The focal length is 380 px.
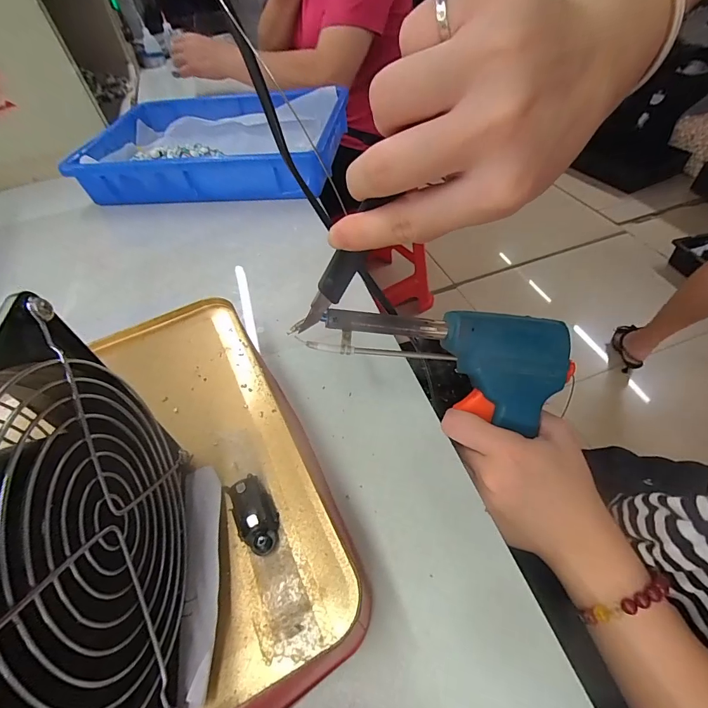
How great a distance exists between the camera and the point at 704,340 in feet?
3.89

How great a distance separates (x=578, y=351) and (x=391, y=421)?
1171mm

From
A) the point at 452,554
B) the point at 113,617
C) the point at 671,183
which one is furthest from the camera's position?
the point at 671,183

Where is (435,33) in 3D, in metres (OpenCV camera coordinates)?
(0.028, -0.110, 0.131)

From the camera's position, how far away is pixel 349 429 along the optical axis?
0.28 m

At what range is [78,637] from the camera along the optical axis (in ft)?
0.34

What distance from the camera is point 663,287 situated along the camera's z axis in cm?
146.0

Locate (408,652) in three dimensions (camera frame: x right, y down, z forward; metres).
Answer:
(0.028, 0.154, 0.197)

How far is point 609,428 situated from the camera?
116.5cm

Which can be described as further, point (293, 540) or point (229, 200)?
point (229, 200)

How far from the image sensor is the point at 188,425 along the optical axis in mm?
227

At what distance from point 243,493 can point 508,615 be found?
0.505ft

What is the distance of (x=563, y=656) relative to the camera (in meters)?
0.19

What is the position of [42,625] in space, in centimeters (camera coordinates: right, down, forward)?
(-7.6, 6.7, 9.4)

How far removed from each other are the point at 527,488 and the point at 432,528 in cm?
6.7

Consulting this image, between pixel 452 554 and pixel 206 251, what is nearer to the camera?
pixel 452 554

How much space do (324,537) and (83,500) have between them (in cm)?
9.9

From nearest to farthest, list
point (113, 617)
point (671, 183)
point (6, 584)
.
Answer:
point (6, 584) → point (113, 617) → point (671, 183)

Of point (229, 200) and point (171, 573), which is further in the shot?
point (229, 200)

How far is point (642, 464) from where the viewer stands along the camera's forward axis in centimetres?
43.1

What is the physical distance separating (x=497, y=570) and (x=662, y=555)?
95 mm

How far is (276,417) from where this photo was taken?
223mm

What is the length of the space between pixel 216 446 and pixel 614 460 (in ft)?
1.47
